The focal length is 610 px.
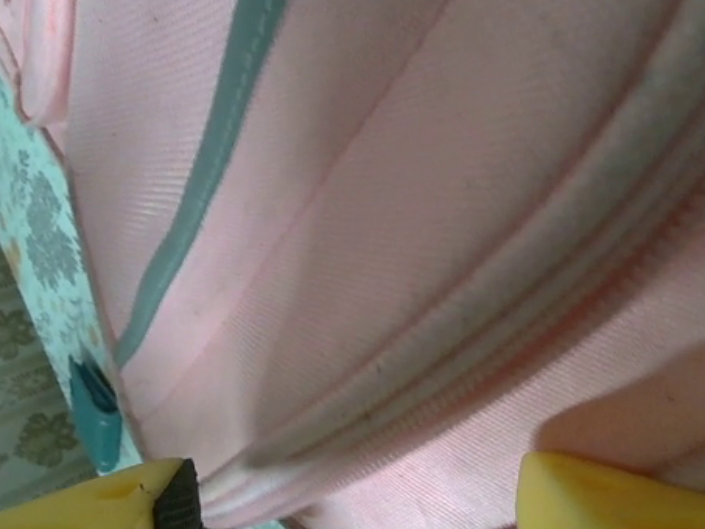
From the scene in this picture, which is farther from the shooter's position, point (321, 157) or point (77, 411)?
point (77, 411)

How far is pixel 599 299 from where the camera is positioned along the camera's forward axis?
0.076m

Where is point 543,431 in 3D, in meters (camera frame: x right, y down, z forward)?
(0.028, 0.025, 0.090)

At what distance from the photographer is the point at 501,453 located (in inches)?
3.82

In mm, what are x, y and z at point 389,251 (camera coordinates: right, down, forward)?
(6, -2, 97)

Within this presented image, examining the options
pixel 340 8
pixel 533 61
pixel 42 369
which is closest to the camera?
pixel 533 61

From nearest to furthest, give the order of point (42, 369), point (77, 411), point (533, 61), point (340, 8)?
point (533, 61) → point (340, 8) → point (77, 411) → point (42, 369)

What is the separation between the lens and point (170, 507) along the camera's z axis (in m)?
0.082

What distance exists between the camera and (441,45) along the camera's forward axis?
0.084 metres

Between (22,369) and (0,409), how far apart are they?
0.172ft

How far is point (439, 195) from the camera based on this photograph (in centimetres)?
8.8

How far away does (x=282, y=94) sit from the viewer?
0.110 meters

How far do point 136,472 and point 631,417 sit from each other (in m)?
0.068

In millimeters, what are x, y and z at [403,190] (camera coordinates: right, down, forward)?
(8, -11, 94)

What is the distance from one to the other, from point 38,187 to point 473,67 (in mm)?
557

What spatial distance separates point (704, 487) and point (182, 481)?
0.230ft

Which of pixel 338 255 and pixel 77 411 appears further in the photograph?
pixel 77 411

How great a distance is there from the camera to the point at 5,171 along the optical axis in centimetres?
60.3

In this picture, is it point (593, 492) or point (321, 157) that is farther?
point (321, 157)

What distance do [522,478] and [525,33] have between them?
0.062m

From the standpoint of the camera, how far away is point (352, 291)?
0.105 metres

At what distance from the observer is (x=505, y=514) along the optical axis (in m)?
0.104
